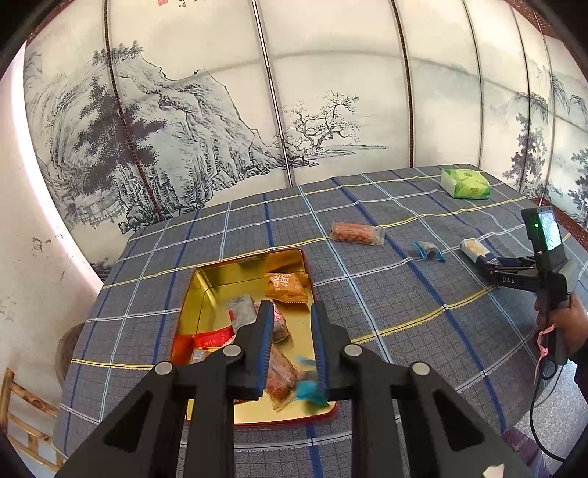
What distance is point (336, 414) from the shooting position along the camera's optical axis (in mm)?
188

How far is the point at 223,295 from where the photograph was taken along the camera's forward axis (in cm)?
35.4

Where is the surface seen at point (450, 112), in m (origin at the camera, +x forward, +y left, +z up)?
(0.655, -0.680, 0.591)

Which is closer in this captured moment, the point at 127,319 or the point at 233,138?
the point at 127,319

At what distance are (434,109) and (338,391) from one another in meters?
1.021

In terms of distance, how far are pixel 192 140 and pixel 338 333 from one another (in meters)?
0.748

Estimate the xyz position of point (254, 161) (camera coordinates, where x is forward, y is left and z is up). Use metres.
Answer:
(0.722, 0.130, 0.301)

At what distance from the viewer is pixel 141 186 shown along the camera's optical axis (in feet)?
2.141

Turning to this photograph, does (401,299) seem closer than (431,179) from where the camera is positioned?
Yes

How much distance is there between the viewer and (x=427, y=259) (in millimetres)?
337

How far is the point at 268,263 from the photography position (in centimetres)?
35.3

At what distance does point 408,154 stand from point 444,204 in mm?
407

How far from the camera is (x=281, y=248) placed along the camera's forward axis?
431 millimetres

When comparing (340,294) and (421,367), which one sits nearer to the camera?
(421,367)

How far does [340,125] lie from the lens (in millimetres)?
687

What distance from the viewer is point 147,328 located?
0.313m

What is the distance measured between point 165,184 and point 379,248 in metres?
0.707

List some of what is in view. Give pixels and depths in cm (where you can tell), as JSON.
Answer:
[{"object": "blue plum-candy packet", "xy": [309, 390]}, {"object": "cracker pack", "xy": [474, 248], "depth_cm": 30.2}, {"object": "gold toffee tin", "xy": [206, 279], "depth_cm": 35.3}]
